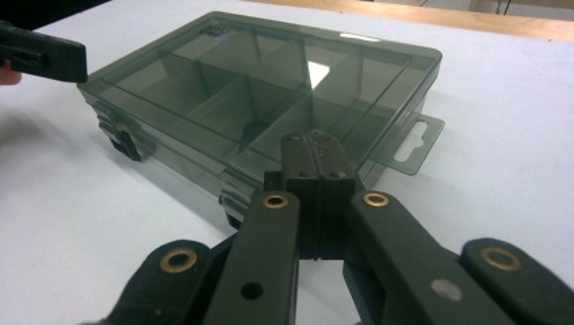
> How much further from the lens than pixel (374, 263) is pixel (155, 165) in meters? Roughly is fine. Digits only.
0.14
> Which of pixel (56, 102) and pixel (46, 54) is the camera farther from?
pixel (56, 102)
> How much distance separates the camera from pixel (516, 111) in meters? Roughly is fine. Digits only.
0.20
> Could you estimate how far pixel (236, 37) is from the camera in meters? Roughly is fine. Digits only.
0.23
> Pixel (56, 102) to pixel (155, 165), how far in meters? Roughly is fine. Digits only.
0.16
